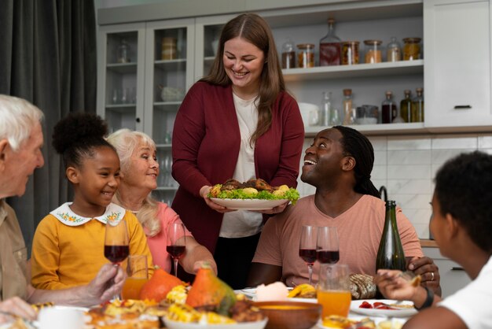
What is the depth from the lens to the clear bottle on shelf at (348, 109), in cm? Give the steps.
Opposite edges: (348, 88), (347, 125)
True span across the view ≈ 24.8 cm
Span in the image = √((348 - 347)² + (125 - 88)²) = 37 px
Focal length ≈ 610 px
Depth = focal length · true span / span in the image = 610 · 24.8 / 37 = 408.9 cm
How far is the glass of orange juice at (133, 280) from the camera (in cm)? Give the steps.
Opposite edges: (137, 255), (134, 299)
True span across the view ≈ 10.9 cm
Span in the image = √((137 - 134)² + (299 - 255)²) = 44 px
Depth = focal length · true span / span in the image = 610 · 10.9 / 44 = 151.1 cm
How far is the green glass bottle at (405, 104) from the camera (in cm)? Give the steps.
Opposite edges: (406, 89), (406, 122)
True span across the view ≈ 21.5 cm
Span in the image = 122 - 89 = 33 px
Depth = focal length · true span / span in the image = 610 · 21.5 / 33 = 397.4 cm
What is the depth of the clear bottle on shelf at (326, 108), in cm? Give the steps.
Opposite edges: (326, 91), (326, 126)
True span across the view ≈ 23.8 cm
Span in the image = 126 - 91 = 35 px
Depth = focal length · true span / span in the image = 610 · 23.8 / 35 = 414.8 cm
